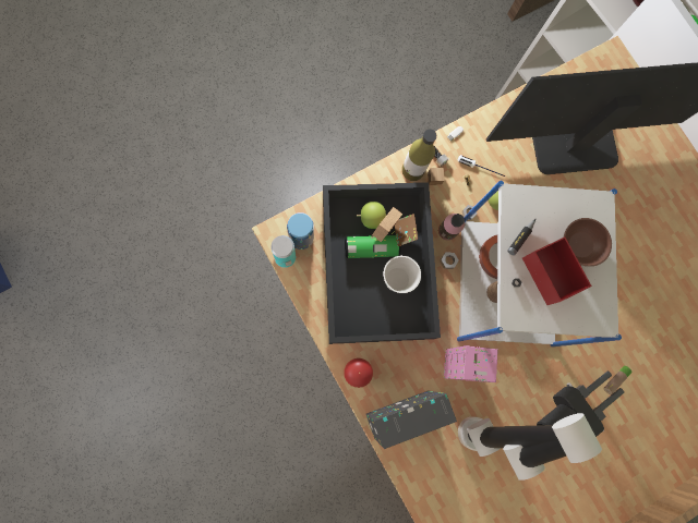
**Measure how far the box at pixel column 410, row 417 and the bottle at pixel column 419, row 156 are from each other. No need to be exact.**
Approx. 2 feet

**The monitor at pixel column 596, row 112 — depth? No need to be exact.**
Approx. 5 feet

**How far is the bin at pixel column 557, row 270 from pixel column 127, row 339? No need to be exact.**
Approx. 5 feet

**Distance, pixel column 392, row 328 to the monitor at pixel column 596, row 112? No need to be exact.**
Approx. 2 feet

**I need to know which of the bottle at pixel column 419, row 156 and pixel column 127, row 339 is farther from the camera.**
Pixel column 127, row 339

**Report the depth value at the bin at pixel column 557, row 270. No need to be exact.**
Approx. 4 feet

